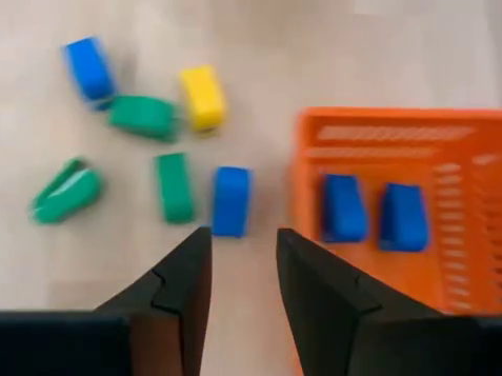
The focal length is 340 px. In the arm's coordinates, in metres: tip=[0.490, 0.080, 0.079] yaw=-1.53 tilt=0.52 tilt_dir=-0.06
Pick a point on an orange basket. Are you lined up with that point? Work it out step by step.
Orange basket: at (462, 153)
Spot straight below the gripper: (225, 242)
Offset right in the image ~ 0.133 m
Offset up in the image ~ 0.050 m
Image right, in the arm's axes = (cos(yaw), sin(yaw)) = (cos(-1.53), sin(-1.53)) = (0.041, -0.999)
Image up, in the arm's axes = (-sin(yaw), cos(yaw)) = (0.999, 0.041)
Move = offset right * image right + offset up * image up = 0.133 * (0.041, -0.999) + 0.050 * (0.999, 0.041) = (0.055, -0.131) m
Goal = tip + move = (0.490, 0.080) + (0.055, -0.131) = (0.545, -0.051) m
Distance to move = sqrt(0.055**2 + (-0.131)**2) = 0.142 m
Lined up (within 0.02 m)? 0.142 >= 0.02, so no
